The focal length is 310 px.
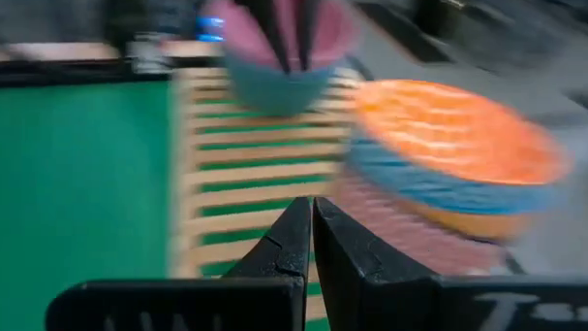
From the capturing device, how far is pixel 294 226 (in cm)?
8.2

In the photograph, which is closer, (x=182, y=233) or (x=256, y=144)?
(x=182, y=233)

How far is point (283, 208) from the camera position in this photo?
29.7 centimetres

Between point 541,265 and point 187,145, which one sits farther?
point 541,265

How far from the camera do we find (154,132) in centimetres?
58.7

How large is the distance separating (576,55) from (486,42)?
4.065 ft

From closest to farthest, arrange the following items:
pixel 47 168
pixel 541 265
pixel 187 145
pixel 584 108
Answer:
pixel 187 145
pixel 47 168
pixel 541 265
pixel 584 108

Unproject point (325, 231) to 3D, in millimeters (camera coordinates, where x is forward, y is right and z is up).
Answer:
(85, 8, -18)

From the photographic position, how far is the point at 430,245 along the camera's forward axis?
7.18 inches

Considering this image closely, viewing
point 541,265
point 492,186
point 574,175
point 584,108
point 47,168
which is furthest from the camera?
point 584,108

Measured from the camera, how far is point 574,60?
325.5cm

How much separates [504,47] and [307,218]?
3591 millimetres

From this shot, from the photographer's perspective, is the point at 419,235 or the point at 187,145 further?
the point at 187,145

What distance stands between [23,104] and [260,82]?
1.875ft

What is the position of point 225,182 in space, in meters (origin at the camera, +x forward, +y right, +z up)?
(0.309, -0.067, -0.017)

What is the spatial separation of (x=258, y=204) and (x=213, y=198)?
0.042 metres

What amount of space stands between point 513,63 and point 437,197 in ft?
11.553

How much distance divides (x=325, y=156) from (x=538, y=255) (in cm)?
169.6

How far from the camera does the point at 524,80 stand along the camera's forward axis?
2821 millimetres

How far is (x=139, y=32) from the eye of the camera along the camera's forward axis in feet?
2.020

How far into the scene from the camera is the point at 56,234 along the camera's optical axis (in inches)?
16.45

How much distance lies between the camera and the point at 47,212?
439mm

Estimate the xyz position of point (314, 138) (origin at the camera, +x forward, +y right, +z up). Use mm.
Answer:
(373, 23, 32)
